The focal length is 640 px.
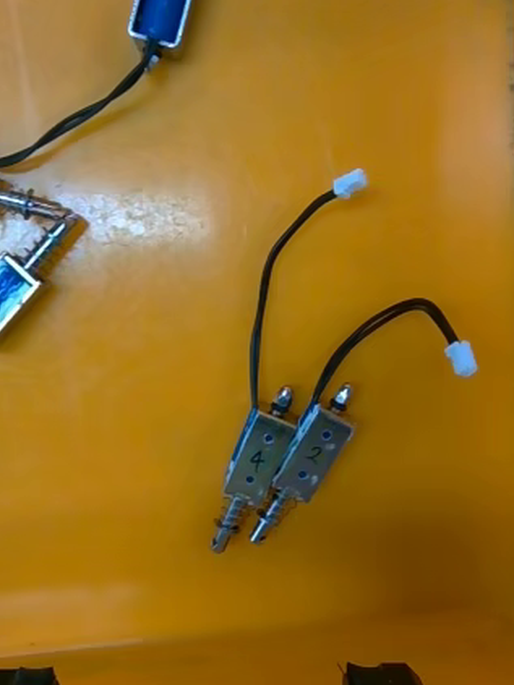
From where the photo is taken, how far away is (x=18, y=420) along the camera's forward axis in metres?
0.208

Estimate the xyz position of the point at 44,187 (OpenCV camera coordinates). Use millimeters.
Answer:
(-68, -49, 202)

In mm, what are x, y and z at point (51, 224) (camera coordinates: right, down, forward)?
(-66, -38, 202)

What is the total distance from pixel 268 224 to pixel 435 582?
137 mm

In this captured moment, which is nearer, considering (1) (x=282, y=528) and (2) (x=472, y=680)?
(2) (x=472, y=680)

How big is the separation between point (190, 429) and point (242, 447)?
0.073 feet

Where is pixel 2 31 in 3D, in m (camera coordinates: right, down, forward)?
(-0.079, -0.096, 0.196)

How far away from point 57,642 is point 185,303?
130 millimetres

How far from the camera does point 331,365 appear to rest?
0.212 meters

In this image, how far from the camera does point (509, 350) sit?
217 mm

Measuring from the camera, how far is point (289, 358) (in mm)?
213

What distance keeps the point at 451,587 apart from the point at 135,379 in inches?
5.22

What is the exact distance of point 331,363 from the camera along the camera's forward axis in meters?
0.212

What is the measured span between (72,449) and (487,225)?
155 mm

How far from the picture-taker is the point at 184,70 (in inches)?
7.94

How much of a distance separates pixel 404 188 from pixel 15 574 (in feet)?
0.608

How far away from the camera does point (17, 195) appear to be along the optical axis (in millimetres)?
192

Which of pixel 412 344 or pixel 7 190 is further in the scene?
pixel 412 344

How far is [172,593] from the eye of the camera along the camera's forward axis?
0.218 metres

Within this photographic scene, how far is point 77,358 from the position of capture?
0.208 metres
